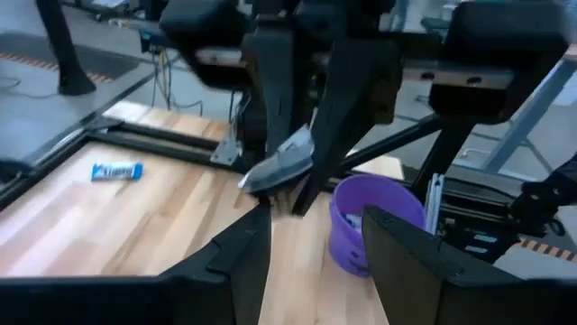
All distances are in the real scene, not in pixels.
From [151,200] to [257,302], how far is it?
1.722 feet

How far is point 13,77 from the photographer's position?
233.1cm

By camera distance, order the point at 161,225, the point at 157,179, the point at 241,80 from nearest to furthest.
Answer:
1. the point at 241,80
2. the point at 161,225
3. the point at 157,179

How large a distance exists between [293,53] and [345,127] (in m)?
0.043

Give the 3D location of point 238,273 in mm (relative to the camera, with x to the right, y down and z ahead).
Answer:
(-11, 23, 62)

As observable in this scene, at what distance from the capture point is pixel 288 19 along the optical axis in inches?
5.73

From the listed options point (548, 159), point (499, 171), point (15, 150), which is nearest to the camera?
point (15, 150)

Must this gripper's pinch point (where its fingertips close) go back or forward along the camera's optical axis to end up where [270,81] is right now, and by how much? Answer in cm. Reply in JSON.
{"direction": "forward", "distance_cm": 3.1}

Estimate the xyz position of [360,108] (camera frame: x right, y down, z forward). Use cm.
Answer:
(3.3, -2.7, 13.9)

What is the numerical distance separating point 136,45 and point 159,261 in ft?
11.261

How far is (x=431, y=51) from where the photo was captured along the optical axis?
13.5 centimetres

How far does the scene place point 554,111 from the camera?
2662 millimetres

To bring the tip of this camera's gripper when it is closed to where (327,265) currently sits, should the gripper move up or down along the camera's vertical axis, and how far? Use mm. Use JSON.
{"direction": "down", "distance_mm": 151}

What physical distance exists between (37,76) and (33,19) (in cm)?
127.8

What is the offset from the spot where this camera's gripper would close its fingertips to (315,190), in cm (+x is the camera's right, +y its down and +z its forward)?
(0.1, -0.8, 2.2)

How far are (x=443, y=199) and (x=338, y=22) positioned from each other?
0.621m

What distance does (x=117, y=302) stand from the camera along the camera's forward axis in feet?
0.117

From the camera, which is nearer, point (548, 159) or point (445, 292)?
point (445, 292)

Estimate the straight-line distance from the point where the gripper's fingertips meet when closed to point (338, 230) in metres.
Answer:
0.358

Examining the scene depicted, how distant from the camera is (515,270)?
5.344ft

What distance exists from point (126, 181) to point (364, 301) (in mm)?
486

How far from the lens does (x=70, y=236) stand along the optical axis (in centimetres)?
46.3

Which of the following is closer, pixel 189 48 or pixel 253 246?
pixel 253 246

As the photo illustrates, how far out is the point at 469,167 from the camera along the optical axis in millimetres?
2393

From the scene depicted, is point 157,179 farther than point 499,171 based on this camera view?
No

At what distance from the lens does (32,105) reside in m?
2.102

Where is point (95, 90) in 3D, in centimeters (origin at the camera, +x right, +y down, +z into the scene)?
(-161.0, -61.1, 237.7)
